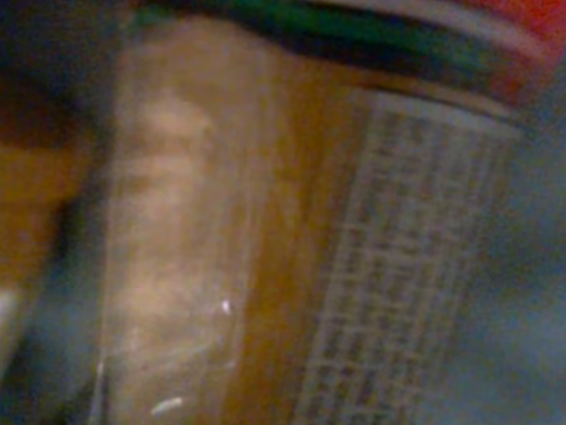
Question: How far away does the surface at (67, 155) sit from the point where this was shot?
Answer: 0.077 m

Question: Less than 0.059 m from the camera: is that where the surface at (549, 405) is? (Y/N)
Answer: N

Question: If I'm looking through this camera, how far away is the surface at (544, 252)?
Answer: 0.095 m

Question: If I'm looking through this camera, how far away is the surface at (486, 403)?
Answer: 0.101 m

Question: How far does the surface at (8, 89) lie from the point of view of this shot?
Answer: 0.080 m

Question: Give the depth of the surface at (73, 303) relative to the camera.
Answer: 0.105 m

